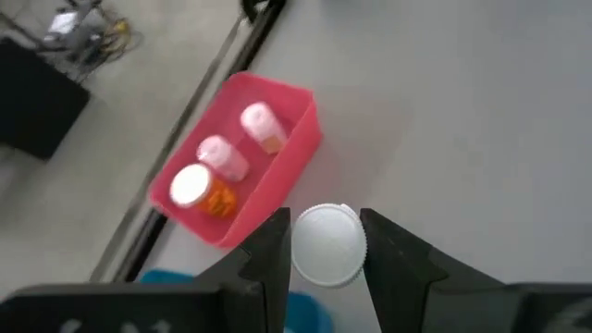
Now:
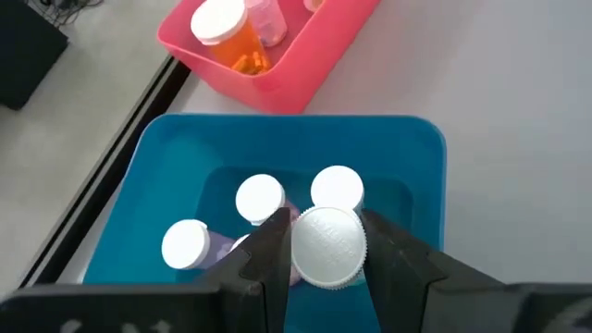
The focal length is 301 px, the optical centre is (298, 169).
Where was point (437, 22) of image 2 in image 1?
[358, 171]
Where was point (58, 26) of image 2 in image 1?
[80, 82]
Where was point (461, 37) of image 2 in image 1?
[374, 187]
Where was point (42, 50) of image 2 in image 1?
[67, 104]
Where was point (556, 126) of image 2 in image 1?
hidden
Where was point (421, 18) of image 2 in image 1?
[348, 166]
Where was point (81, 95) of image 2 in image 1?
[101, 145]
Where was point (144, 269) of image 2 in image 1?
out of view
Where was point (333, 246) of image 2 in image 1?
moved
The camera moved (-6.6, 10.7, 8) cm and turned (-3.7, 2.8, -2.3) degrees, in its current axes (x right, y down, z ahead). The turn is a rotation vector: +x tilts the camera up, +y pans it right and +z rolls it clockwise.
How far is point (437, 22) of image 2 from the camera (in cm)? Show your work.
Match in image 1: (358, 171)
Lens distortion: small
With the camera's turn undone = (358, 171) rotated by (3.7, -2.8, 2.3) degrees = (343, 154)
Parallax in y = 154 - 22 = 132 px
Pixels from centre = 154 - 169 = -15 px
Depth = (focal length * move down - pixels from centre * move ahead) / parallax = (301 * 10.7 - (-15) * 8) / 132 = (3220.7 - (-120)) / 132 = 3340.7 / 132 = 25.3 cm
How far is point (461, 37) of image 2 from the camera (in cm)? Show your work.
Match in image 1: (374, 187)
Lens distortion: small
With the camera's turn undone = (374, 187) rotated by (3.7, -2.8, 2.3) degrees = (358, 170)
Parallax in y = 170 - 37 = 133 px
Pixels from centre = 170 - 169 = 1 px
Depth = (focal length * move down - pixels from centre * move ahead) / parallax = (301 * 10.7 - 1 * 8) / 133 = (3220.7 - 8) / 133 = 3212.7 / 133 = 24.2 cm
